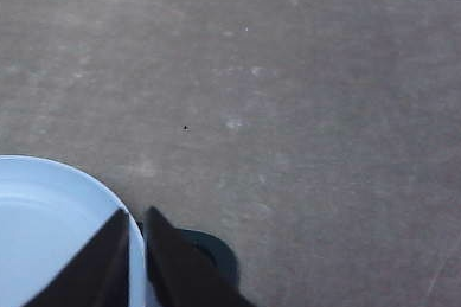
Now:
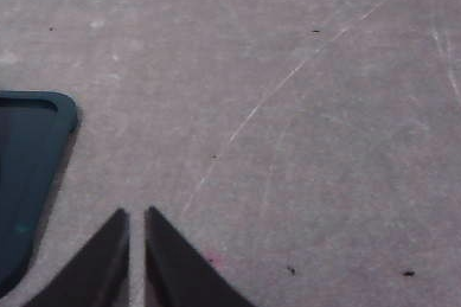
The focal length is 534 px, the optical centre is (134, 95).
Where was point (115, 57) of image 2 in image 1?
[262, 178]
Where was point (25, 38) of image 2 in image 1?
[160, 139]
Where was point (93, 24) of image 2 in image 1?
[229, 124]
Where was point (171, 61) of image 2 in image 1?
[325, 190]
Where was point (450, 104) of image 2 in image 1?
out of view
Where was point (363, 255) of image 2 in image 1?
out of view
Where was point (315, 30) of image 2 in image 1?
out of view
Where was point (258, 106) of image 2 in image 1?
[437, 274]
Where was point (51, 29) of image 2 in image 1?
[186, 127]
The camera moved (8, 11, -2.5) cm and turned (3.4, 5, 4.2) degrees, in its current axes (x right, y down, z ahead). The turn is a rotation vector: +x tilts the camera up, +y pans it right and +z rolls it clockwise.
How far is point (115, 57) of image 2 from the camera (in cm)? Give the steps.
Match in image 1: (262, 178)
Lens distortion: small
With the camera's turn undone = (262, 178) rotated by (-3.4, -5, -4.2) degrees = (222, 201)
Shift in y = 201 − 57 = 144 px
Pixels from centre = 201 − 95 = 106 px
Depth = (focal length × move down − pixels from centre × move ahead) ÷ shift = (534 × 11 − 106 × (-2.5)) ÷ 144 = (5874 − (-265)) ÷ 144 = 6139 ÷ 144 = 42.6 cm
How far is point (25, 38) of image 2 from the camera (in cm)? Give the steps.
Match in image 1: (160, 139)
Lens distortion: small
With the camera's turn undone = (160, 139) rotated by (-3.4, -5, -4.2) degrees = (118, 171)
Shift in y = 171 − 38 = 133 px
Pixels from centre = 171 − 95 = 76 px
Depth = (focal length × move down − pixels from centre × move ahead) ÷ shift = (534 × 11 − 76 × (-2.5)) ÷ 133 = (5874 − (-190)) ÷ 133 = 6064 ÷ 133 = 45.6 cm
